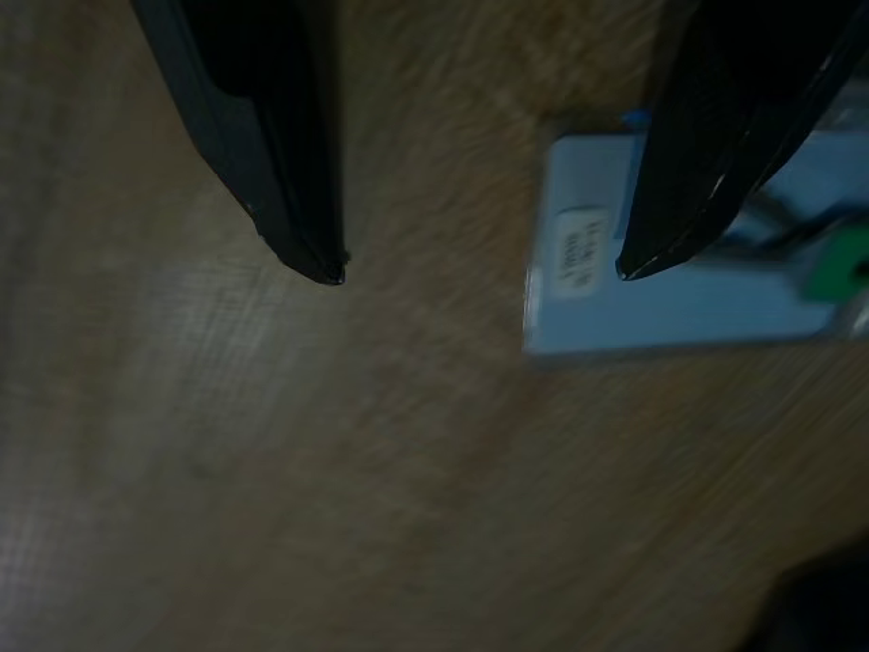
Set the gripper width for the small tag: how wide is it? Measure in millimeters. Digits only. 12
What's the depth of the small tag in this frame? Measure in millimeters. Digits only. 123
